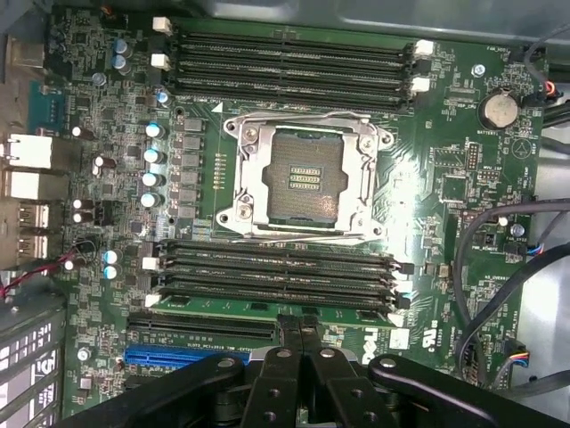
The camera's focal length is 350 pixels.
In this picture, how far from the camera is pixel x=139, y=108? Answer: Maybe 8.4 inches.
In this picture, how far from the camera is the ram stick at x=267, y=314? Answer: Maybe 7.7 inches.
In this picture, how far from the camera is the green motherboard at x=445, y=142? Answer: Maybe 8.4 inches.
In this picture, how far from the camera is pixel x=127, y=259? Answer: Maybe 8.6 inches.
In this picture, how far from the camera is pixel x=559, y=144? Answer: Maybe 8.9 inches.
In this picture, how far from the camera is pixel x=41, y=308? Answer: Maybe 8.0 inches.
